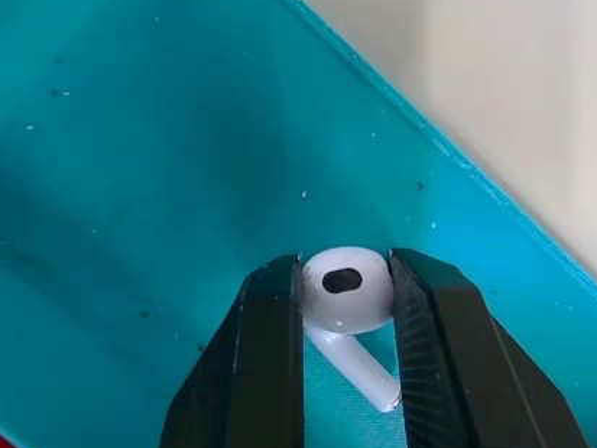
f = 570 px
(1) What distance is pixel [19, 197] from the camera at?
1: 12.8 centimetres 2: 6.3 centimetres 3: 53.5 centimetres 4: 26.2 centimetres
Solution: 1
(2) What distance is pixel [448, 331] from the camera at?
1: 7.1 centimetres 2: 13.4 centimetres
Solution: 1
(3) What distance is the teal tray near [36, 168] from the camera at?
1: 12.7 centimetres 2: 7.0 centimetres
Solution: 1
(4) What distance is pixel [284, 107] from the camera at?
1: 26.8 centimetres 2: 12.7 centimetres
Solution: 2
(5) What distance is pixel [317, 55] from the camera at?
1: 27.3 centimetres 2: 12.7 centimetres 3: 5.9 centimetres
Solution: 2
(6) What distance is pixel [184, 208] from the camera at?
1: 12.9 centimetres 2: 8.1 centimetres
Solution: 1
